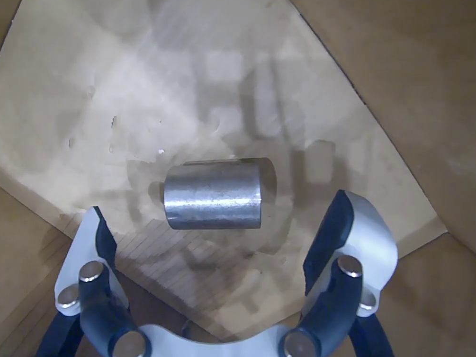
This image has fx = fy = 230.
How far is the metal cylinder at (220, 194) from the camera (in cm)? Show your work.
Real size: about 5.4 cm
Endpoints: (163, 196), (261, 194)
Apparent size = sqrt((261 - 163)^2 + (196 - 194)^2) = 98 px
Distance = focal length * real size / apparent size = 230 * 5.4 / 98 = 12.7 cm
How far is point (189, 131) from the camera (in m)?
0.141
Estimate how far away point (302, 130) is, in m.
0.137
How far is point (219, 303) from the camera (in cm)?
20.5
